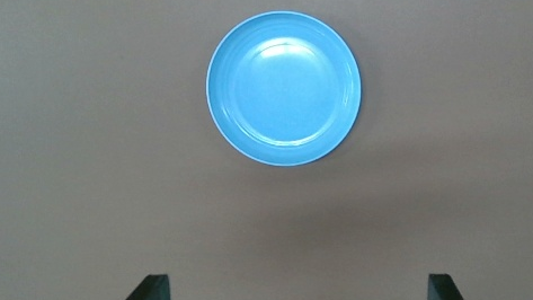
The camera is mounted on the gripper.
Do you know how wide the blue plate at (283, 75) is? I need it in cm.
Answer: 19.5 cm
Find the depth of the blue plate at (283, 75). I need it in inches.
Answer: 22.5 in
